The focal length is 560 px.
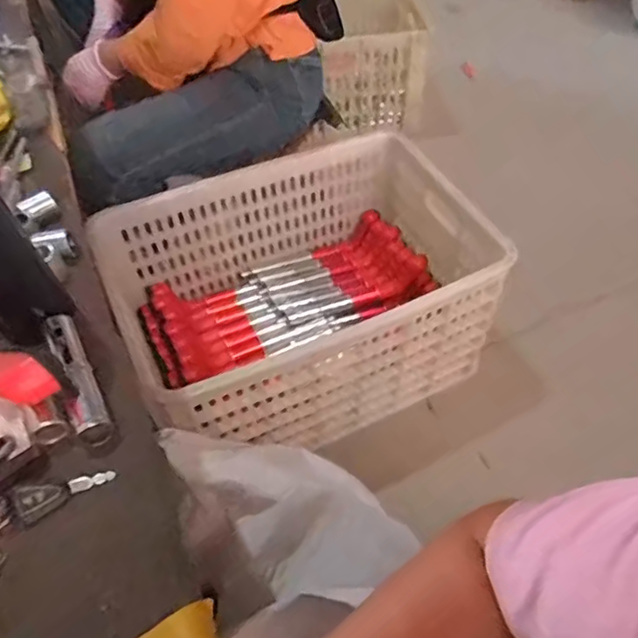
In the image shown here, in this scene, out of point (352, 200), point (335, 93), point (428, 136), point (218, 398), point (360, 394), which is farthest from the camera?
point (428, 136)

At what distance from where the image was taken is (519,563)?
0.316 m

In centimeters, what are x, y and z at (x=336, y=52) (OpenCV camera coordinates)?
(5.4, -74.9, 160.5)

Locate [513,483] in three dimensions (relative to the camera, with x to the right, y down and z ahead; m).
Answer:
(0.281, 0.238, 0.776)

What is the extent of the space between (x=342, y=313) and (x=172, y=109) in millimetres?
516

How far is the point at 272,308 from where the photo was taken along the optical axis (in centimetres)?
118.2

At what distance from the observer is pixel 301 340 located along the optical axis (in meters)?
1.177

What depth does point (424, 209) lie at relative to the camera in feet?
3.700

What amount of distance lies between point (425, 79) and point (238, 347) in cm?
109.3

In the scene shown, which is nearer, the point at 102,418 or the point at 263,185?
the point at 102,418

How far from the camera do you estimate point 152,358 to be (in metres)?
1.134

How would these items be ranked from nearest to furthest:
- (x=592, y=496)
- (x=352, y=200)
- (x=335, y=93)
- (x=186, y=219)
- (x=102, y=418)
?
(x=592, y=496) → (x=102, y=418) → (x=186, y=219) → (x=352, y=200) → (x=335, y=93)

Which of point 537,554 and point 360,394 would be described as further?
point 360,394

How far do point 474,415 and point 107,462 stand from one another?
3.087 feet

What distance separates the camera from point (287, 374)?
86.4cm

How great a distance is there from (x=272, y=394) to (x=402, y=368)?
0.261 metres

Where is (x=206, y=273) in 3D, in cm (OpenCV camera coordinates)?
(-24.0, -9.8, 123.4)

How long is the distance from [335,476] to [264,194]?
2.054 ft

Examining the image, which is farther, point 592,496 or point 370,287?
point 370,287

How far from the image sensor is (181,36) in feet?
3.448

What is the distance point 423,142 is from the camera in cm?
194.2

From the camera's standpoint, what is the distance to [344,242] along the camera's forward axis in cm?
131.6

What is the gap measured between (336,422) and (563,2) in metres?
2.337
